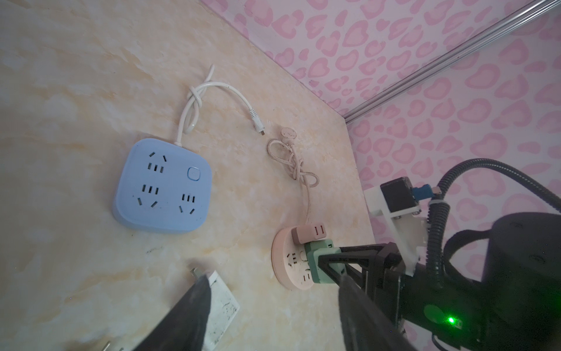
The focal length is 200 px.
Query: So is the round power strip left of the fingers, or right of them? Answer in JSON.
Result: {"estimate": "right"}
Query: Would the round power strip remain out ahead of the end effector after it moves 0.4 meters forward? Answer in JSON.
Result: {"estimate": false}
